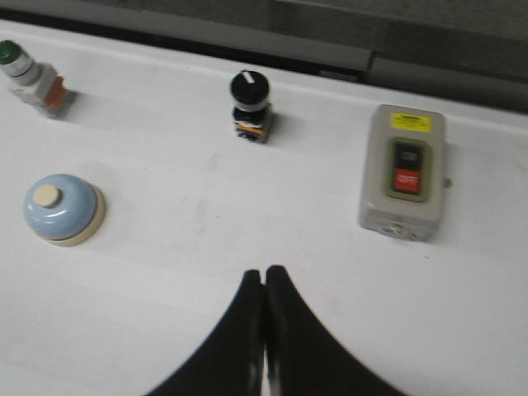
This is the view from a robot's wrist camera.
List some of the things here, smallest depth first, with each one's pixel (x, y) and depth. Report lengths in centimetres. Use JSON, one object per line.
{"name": "gray switch box", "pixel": [403, 187], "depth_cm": 31.7}
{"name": "blue round button", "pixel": [58, 206], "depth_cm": 33.6}

